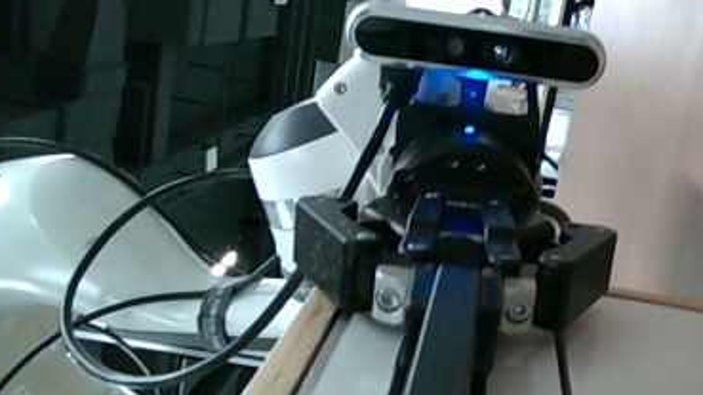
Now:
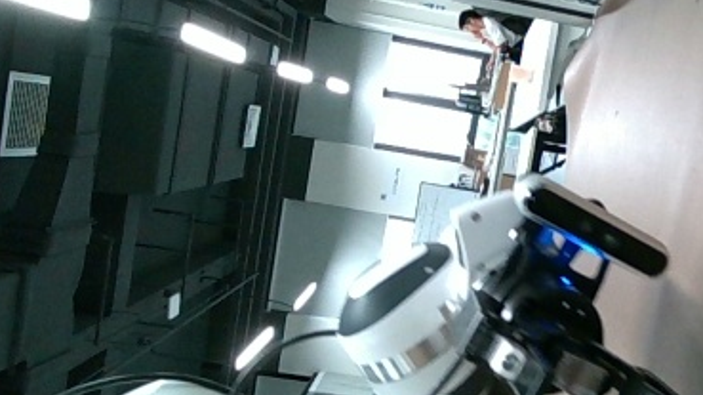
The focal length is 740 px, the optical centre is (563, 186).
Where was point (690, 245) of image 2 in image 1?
out of view
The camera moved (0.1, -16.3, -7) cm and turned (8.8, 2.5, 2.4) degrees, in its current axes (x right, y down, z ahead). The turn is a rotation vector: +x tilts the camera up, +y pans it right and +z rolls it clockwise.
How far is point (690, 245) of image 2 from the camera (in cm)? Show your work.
Match in image 1: out of view, so can't triangulate
Estimated depth ~ 60.9 cm
